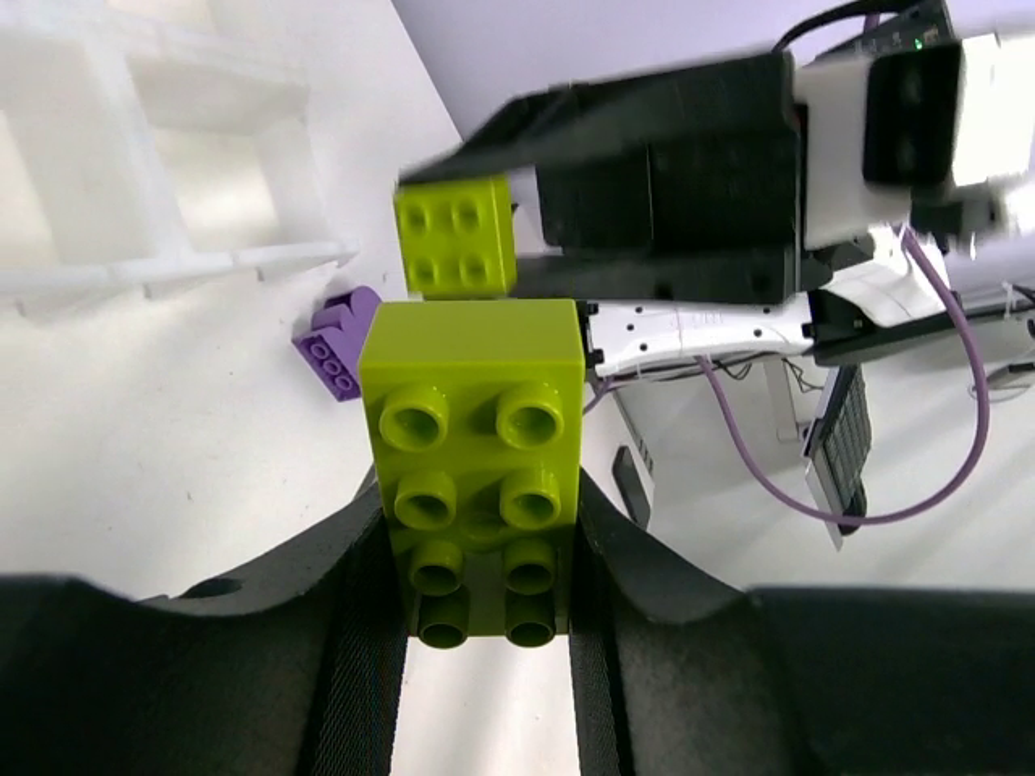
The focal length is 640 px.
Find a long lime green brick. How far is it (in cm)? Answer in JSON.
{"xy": [473, 383], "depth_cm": 8.7}
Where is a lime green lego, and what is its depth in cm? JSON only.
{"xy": [455, 225], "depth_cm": 18.7}
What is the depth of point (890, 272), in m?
0.441
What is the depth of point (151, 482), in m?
0.362
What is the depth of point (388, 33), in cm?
66.1
